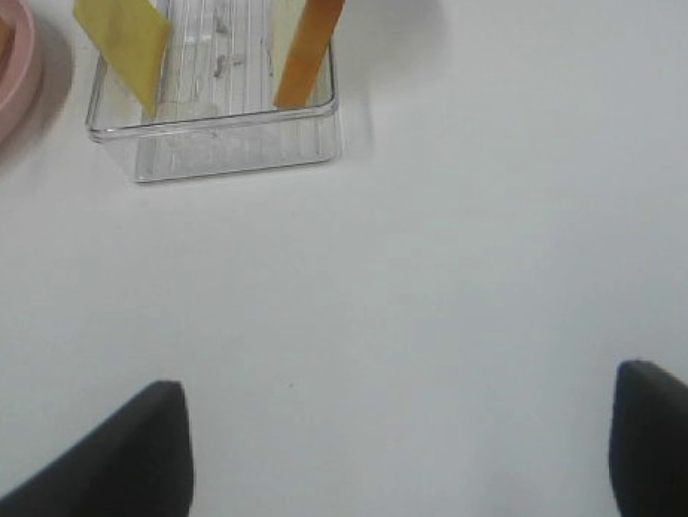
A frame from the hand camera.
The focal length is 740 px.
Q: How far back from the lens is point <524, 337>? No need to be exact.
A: 358 mm
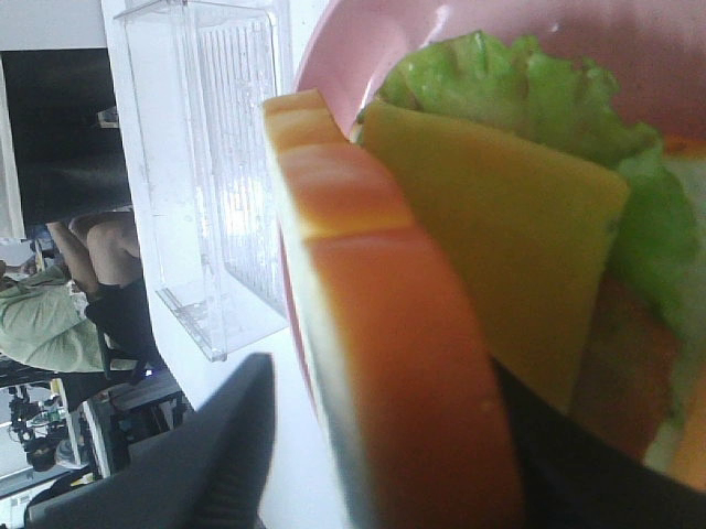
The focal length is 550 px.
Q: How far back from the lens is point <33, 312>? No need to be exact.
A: 1742 mm
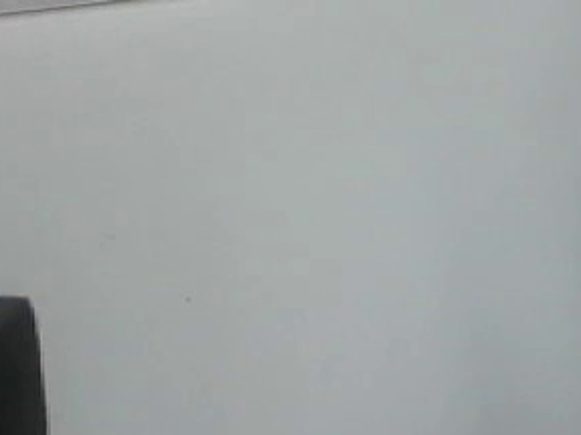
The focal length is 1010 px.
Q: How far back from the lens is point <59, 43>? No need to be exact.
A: 428 mm
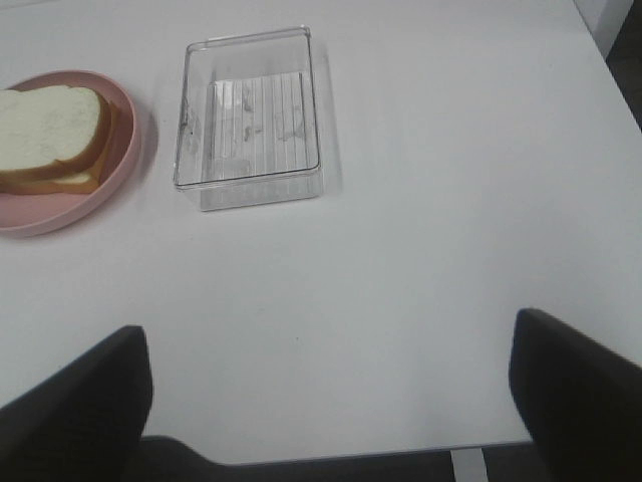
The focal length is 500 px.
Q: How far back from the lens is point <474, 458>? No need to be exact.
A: 353 mm
